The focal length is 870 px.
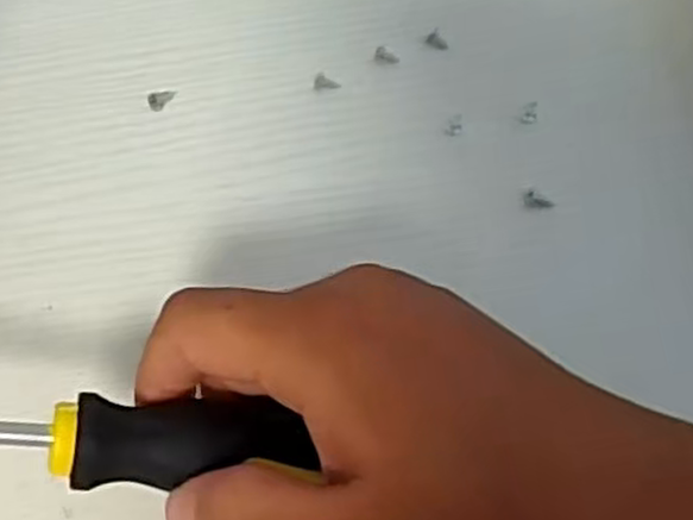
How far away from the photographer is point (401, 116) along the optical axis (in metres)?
0.333

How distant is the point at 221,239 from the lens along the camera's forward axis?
29.5cm

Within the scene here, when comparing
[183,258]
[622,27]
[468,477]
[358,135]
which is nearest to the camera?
[468,477]

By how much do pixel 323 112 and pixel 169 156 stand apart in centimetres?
6.2

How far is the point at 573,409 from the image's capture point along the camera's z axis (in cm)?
20.5

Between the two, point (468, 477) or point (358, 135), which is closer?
point (468, 477)

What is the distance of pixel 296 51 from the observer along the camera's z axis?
33.6cm

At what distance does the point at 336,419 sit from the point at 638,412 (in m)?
0.072

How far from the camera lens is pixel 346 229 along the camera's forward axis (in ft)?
1.019

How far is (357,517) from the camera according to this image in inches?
7.47

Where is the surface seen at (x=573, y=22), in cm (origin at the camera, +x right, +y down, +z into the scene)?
(9.0, -9.6, 36.0)

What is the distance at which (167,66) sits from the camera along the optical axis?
0.322 m

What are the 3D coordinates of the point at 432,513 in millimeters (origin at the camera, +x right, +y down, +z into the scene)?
(16, 50, 187)

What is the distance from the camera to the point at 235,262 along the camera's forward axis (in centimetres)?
29.3

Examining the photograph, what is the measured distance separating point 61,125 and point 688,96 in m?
0.236

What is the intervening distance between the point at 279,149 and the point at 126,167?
5.6 cm

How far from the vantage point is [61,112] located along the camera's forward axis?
307 mm

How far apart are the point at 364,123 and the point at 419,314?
0.137 metres

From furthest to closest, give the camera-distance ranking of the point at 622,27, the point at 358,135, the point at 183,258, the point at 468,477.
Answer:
the point at 622,27
the point at 358,135
the point at 183,258
the point at 468,477

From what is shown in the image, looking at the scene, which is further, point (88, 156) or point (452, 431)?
point (88, 156)

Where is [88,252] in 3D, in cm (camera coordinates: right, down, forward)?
(-8.7, -0.2, 28.7)

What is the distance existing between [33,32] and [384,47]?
0.139m
